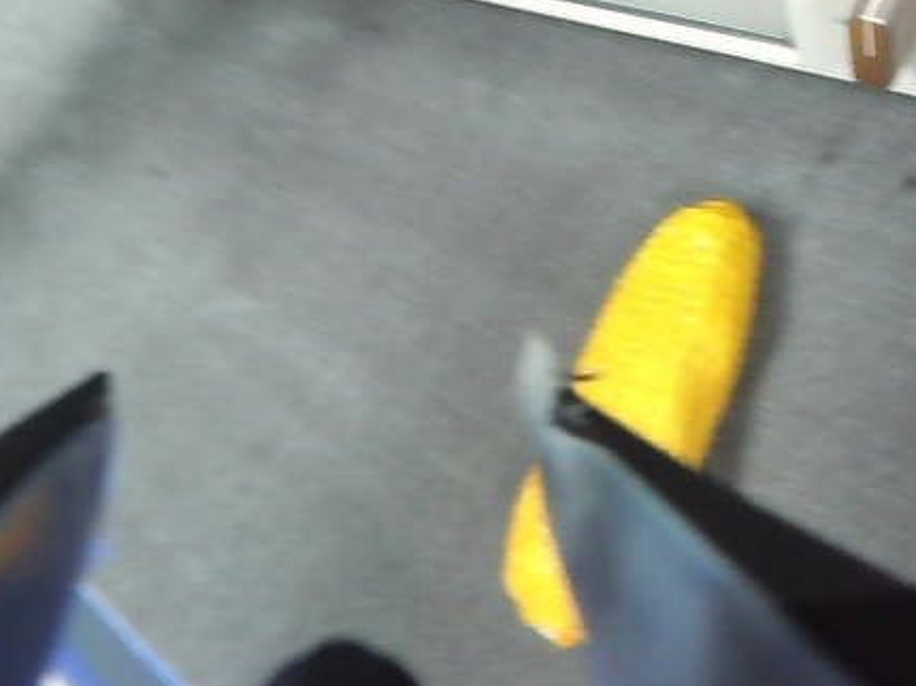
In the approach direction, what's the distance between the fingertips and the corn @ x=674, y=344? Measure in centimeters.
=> 12.5 cm
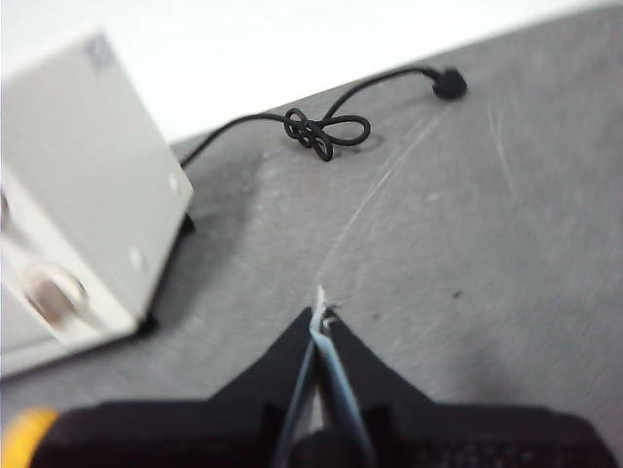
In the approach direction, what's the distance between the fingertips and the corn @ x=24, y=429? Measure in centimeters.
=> 11.0 cm
